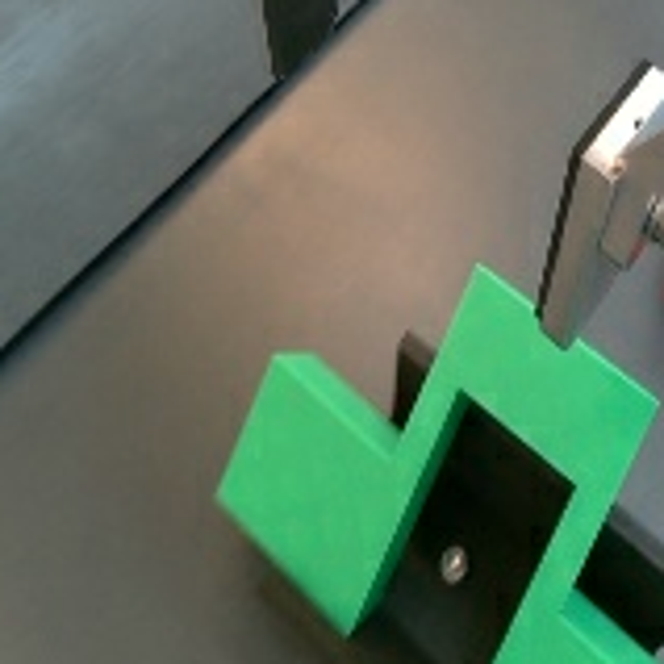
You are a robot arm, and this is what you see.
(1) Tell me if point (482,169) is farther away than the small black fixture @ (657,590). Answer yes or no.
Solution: Yes.
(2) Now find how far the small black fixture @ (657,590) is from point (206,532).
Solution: 0.166 meters.
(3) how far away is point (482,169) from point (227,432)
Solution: 0.173 meters.
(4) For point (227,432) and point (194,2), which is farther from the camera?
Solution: Point (194,2).
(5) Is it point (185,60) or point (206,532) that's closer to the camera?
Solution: Point (206,532).
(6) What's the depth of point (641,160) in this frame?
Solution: 0.100 meters.
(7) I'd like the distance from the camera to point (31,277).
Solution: 0.299 meters.
